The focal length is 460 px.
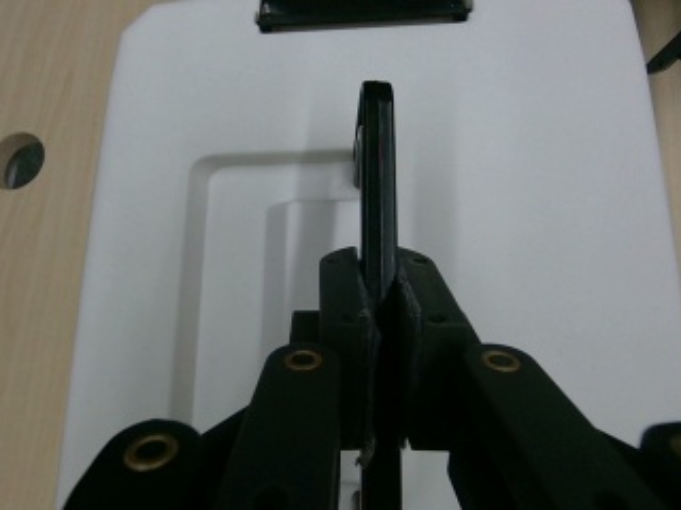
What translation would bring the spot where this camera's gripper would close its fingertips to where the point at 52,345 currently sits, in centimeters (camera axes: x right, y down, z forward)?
(-21.3, 5.7, 20.9)

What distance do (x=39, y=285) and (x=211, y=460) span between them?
1.122 feet

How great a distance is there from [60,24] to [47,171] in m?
0.14

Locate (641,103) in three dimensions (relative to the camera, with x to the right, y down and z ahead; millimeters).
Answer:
(107, -54, 166)

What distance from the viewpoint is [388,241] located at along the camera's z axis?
9.8cm

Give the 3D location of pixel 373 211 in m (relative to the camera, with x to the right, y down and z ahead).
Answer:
(0.007, -0.009, 0.100)

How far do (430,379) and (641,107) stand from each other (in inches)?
5.76

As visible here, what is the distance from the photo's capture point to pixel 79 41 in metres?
0.38

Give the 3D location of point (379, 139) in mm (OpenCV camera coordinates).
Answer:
(9, -26, 106)

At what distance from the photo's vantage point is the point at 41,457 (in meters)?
0.30

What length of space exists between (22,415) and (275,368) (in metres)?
0.34

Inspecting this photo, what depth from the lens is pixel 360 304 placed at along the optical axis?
0.08 metres

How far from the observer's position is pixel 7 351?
1.066 ft

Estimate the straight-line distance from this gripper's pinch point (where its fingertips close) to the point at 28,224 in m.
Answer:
0.34

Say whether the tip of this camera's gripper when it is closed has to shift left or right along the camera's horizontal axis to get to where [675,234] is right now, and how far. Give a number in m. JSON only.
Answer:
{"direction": "right", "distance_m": 0.212}

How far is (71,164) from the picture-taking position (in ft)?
1.17

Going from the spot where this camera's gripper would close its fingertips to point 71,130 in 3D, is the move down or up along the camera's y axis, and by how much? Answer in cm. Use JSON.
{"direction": "up", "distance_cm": 10.7}

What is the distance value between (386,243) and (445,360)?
0.096 ft

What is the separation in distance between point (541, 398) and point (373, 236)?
0.154 feet

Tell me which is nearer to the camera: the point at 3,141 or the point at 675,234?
the point at 675,234

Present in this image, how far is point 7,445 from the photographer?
1.013 feet

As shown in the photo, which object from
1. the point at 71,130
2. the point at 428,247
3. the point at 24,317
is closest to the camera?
the point at 428,247

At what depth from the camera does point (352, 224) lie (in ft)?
0.54

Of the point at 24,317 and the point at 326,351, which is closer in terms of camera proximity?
the point at 326,351

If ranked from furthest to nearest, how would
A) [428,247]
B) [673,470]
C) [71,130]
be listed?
[71,130], [428,247], [673,470]

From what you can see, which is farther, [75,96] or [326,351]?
[75,96]

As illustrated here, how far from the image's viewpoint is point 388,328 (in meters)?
0.09
